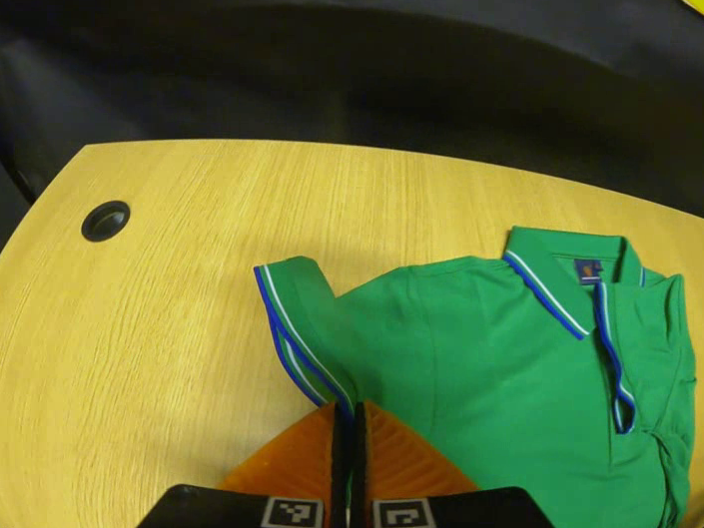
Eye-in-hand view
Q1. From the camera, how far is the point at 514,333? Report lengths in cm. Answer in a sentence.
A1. In camera coordinates, the point at 514,333 has a depth of 18.3 centimeters.

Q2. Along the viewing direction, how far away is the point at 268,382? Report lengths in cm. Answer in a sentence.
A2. The range from the camera to the point at 268,382 is 16.5 centimeters.

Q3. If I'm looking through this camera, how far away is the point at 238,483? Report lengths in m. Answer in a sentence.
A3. From the lens, the point at 238,483 is about 0.064 meters away.

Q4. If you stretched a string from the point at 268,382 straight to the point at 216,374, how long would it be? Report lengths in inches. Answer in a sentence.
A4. The Euclidean distance from the point at 268,382 to the point at 216,374 measures 1.3 inches.

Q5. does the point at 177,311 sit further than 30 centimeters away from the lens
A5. no

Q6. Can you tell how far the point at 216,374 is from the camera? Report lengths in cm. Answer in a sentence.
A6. Looking through the camera, the point at 216,374 is about 16.4 centimeters away.

